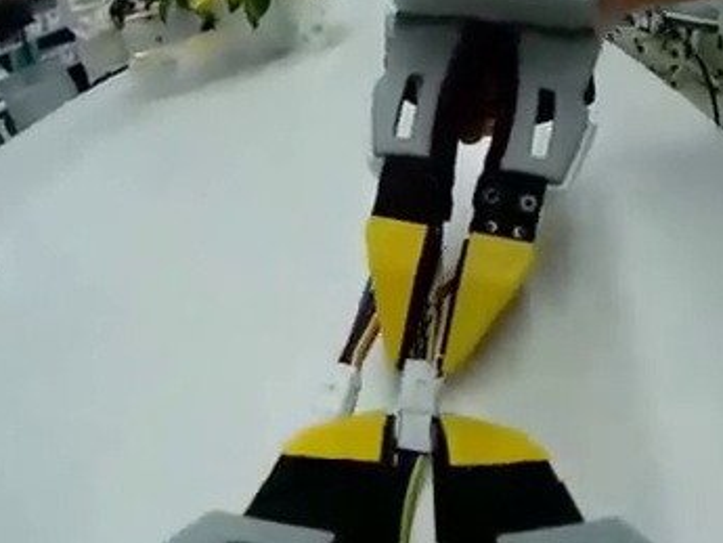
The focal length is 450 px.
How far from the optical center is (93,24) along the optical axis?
106.3 centimetres

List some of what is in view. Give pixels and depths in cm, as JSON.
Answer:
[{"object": "small white plastic JST connector", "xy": [415, 401], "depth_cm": 13.0}, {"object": "glossy white round table", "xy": [70, 359], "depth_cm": 19.2}]

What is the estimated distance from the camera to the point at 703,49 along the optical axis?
212.6cm

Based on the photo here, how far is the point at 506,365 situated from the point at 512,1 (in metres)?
0.128

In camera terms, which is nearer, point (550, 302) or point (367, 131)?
point (550, 302)

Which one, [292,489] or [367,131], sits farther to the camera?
[367,131]

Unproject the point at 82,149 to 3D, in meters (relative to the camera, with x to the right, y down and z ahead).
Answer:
(-0.374, -0.142, 0.484)

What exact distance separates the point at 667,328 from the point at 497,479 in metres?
0.118

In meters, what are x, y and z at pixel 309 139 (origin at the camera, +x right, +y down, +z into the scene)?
(-0.044, -0.106, 0.348)

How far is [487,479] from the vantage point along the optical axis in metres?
0.077

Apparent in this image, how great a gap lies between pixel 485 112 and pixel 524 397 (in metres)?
0.112

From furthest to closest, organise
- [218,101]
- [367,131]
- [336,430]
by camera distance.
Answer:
1. [218,101]
2. [367,131]
3. [336,430]

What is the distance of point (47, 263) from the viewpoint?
27.3 centimetres

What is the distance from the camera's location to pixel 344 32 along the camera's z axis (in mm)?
749

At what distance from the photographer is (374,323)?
17.2cm

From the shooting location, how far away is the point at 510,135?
0.136m

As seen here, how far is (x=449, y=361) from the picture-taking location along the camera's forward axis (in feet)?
0.449

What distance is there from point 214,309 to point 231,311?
0.010 m
